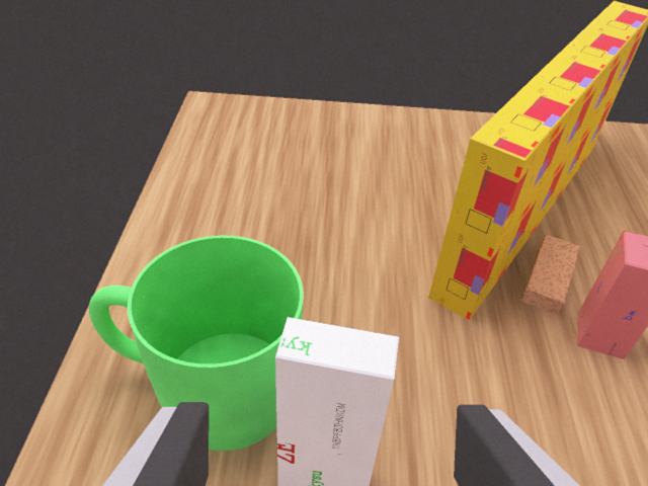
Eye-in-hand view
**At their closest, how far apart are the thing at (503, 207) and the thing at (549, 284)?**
approx. 1.0 centimeters

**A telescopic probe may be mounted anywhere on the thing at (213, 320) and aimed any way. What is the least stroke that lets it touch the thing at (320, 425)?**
approx. 1.0 centimeters

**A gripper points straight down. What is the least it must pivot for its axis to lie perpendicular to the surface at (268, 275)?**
approx. 89°

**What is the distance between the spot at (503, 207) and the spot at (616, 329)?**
approx. 11.2 centimeters

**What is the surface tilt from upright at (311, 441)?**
approx. 0°

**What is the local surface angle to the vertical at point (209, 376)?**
approx. 0°

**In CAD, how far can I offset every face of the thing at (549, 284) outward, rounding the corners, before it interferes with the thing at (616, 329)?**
approx. 1.2 centimeters

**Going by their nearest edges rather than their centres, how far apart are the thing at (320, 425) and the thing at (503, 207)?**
approx. 12.4 centimeters

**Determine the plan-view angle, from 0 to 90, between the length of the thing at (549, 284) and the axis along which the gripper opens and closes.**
approx. 62°

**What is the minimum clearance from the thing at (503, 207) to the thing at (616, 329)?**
approx. 5.5 centimeters

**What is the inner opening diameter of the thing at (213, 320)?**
approx. 7.9 centimeters

